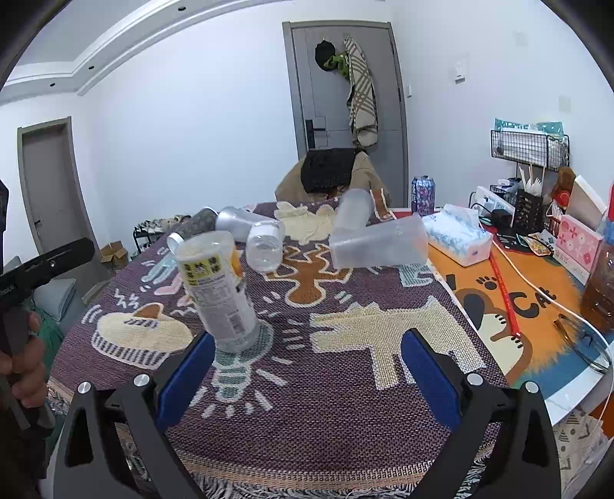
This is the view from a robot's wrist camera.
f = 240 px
(1) By what amount is pixel 249,207 deeper than pixel 264,235? A rough figure will do.
Solution: Around 29 cm.
(2) Which object has the greater depth, pixel 241,240 or pixel 413,314?
Solution: Pixel 241,240.
(3) Say the depth of pixel 246,347. A rough figure will do.
Solution: Around 25 cm.
(4) Report the depth value at pixel 162,182. A rough figure will do.
Solution: Around 182 cm.
